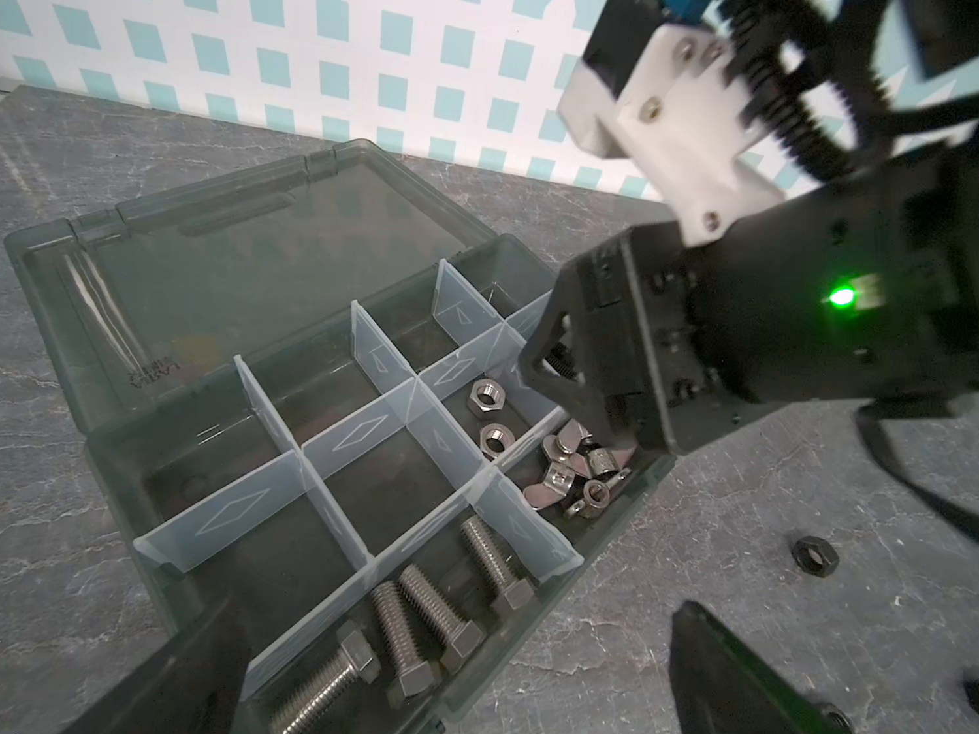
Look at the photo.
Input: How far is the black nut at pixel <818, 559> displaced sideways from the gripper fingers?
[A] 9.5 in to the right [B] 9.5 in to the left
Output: A
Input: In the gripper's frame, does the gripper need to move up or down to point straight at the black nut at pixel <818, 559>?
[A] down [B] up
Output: A
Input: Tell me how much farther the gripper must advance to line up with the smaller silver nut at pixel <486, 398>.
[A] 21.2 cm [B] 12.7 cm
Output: A
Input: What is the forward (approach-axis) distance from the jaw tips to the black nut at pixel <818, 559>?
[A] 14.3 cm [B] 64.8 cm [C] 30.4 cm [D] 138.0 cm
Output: A
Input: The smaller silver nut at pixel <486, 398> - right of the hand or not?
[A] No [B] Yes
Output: B
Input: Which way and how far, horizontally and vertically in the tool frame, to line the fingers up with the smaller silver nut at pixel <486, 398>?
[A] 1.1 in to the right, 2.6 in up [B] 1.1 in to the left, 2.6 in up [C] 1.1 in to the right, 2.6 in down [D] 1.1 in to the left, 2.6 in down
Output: C
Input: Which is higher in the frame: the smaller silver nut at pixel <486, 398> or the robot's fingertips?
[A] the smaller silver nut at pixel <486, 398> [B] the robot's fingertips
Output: A
